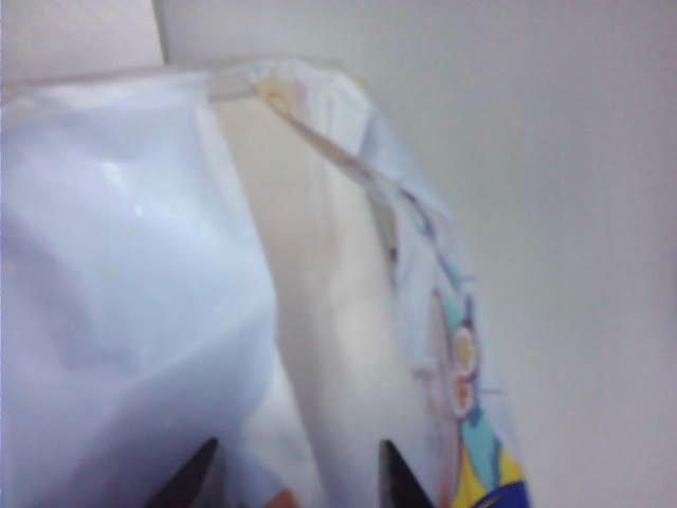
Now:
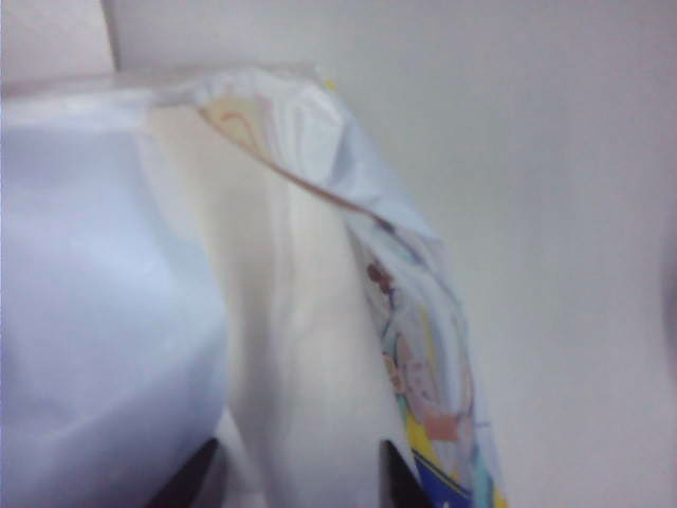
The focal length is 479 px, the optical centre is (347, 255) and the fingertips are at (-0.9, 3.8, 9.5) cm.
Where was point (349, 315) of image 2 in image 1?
[378, 297]
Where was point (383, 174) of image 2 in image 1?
[406, 161]
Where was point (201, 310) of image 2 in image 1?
[250, 282]
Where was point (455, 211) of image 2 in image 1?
[475, 205]
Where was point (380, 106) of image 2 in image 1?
[404, 103]
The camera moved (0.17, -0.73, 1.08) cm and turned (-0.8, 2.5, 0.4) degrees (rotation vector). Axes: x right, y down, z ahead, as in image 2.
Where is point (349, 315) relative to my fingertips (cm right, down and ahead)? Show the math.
Same point in image 1: (378, 297)
Lens distortion: small
Corrected for the turn = (378, 297) rotated by (0.8, -2.5, -0.4) degrees = (357, 290)
Shift in y = 290 - 315 = -25 px
Pixels from centre = 290 - 255 = 35 px
Depth = (focal length * move down - pixels from centre * move ahead) / shift = (479 * (-0.73) - 35 * 1.08) / (-25) = (-349.67 - 37.8) / (-25) = -387.47 / (-25) = 15.5 cm
Right of the camera = (x - centre x) * depth / focal length = (349 - 347) * 15.5 / 479 = 0.1 cm
Down from the camera = (y - centre y) * depth / focal length = (315 - 255) * 15.5 / 479 = 1.9 cm
Offset = (right, down, depth) - fingertips = (0.1, 1.9, 15.5) - (-0.9, 3.8, 9.5) = (1.0, -1.9, 6.0) cm
Would the fingertips close on that exact spot? no
